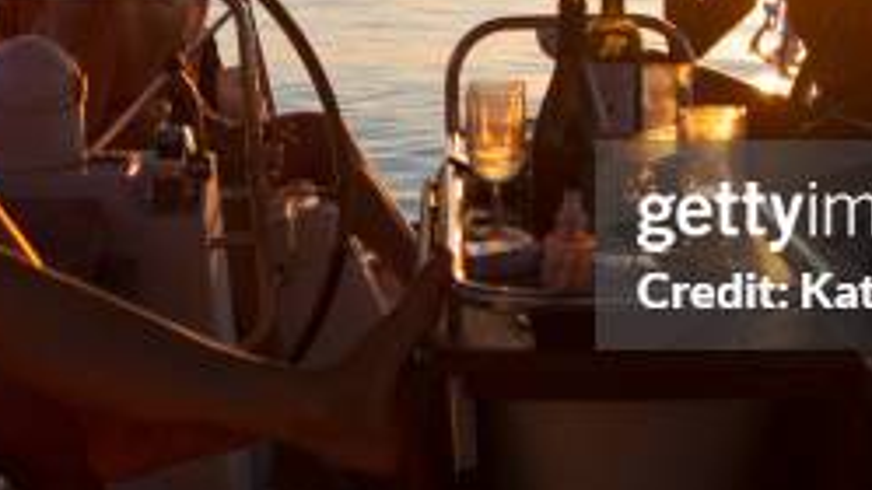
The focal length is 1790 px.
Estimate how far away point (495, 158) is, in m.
2.211
